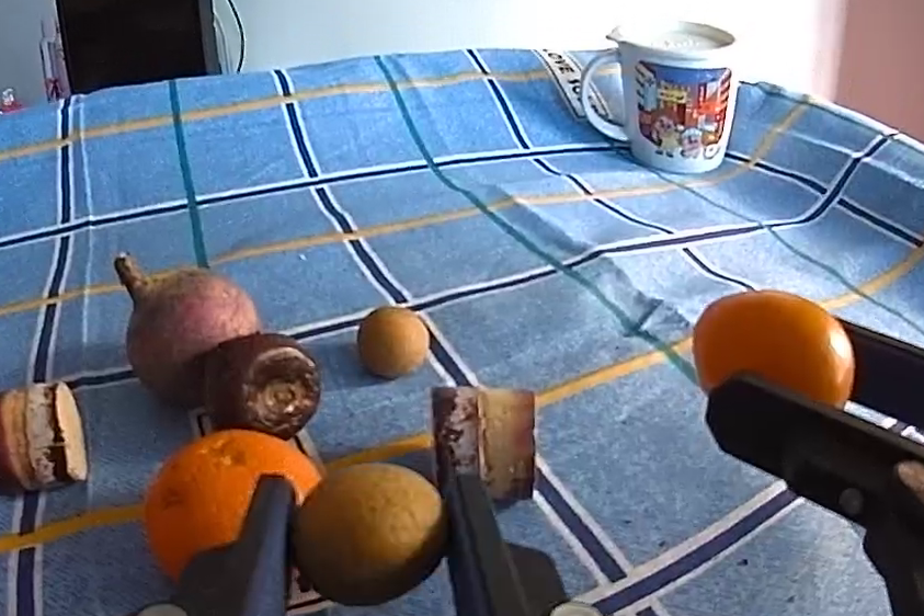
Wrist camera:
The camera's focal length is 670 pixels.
Does nudging the brown-green round fruit at column 369, row 533 on its left side, as the camera sees it, move it farther or closer, relative to the large orange at column 214, row 500?

Farther

Which side of the mug, right or left from the camera's view, is farther from the dark round fruit at column 265, row 383 for a hand to reach in?

Right

Turning the picture a quarter turn clockwise, is the mug then above or below the brown-green round fruit at column 369, row 533?

Below

Suppose a radar at the camera lens pinged once. Would the echo off the large orange at column 214, row 500 arrive before the echo off the mug?

Yes

Would the purple beet lead if the purple beet and the mug got reeled in toward the camera together?

Yes

If the brown-green round fruit at column 369, row 533 is ranked as more distant from the camera than the purple beet, is that ranking wrong or correct?

Wrong

